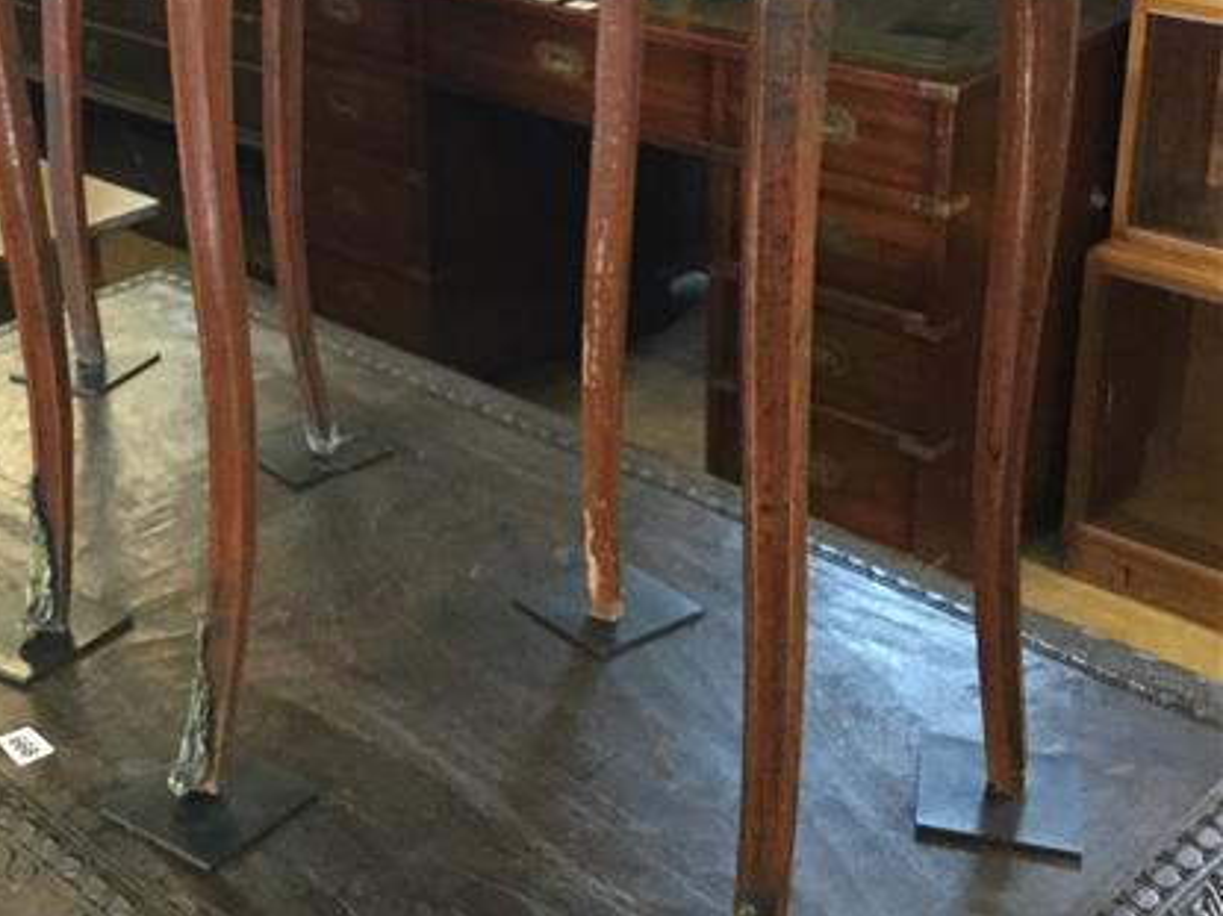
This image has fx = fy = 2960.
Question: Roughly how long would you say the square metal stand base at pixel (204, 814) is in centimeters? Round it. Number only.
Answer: 10

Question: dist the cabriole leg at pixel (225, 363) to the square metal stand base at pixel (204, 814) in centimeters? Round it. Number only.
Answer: 23

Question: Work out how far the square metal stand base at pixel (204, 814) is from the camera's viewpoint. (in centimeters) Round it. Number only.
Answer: 148

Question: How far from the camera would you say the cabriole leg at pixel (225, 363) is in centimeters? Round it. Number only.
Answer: 147

